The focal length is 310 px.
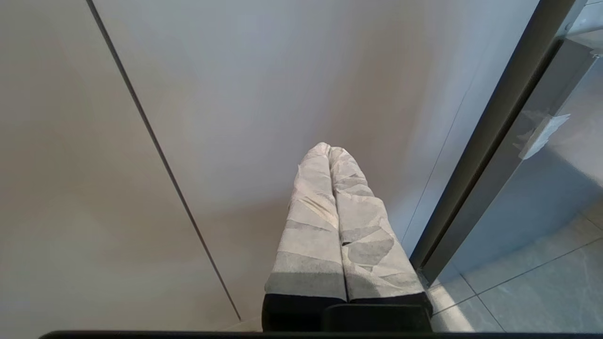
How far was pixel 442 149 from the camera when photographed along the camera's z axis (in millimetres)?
628

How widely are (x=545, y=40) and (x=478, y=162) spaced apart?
0.29 metres

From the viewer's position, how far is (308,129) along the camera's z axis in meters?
0.42

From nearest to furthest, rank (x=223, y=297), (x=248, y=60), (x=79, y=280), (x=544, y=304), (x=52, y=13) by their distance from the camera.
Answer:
(x=52, y=13) < (x=248, y=60) < (x=79, y=280) < (x=223, y=297) < (x=544, y=304)

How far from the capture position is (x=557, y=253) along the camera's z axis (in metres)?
1.09

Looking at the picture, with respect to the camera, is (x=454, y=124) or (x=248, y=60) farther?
(x=454, y=124)

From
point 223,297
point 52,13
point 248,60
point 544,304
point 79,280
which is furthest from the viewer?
point 544,304

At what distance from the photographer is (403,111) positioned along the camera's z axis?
0.49m

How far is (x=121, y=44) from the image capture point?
0.895 feet

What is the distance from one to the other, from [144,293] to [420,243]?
0.82m

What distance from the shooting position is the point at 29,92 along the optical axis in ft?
0.90

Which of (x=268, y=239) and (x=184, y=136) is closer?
(x=184, y=136)

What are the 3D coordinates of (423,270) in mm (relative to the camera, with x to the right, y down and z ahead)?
(427, 339, 1072)

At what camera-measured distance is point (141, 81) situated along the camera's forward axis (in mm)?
301

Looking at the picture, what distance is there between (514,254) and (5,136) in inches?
54.56

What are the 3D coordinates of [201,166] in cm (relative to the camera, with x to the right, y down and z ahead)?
(-13.4, -1.0, 40.6)

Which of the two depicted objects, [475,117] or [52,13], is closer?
[52,13]

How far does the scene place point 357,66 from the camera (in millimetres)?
386

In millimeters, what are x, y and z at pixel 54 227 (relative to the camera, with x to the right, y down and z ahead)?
(-316, 69, 387)

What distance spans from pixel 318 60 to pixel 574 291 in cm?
121.8

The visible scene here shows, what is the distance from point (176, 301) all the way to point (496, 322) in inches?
38.57

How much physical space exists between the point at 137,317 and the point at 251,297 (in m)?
0.25

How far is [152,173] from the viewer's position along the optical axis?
38.5 cm
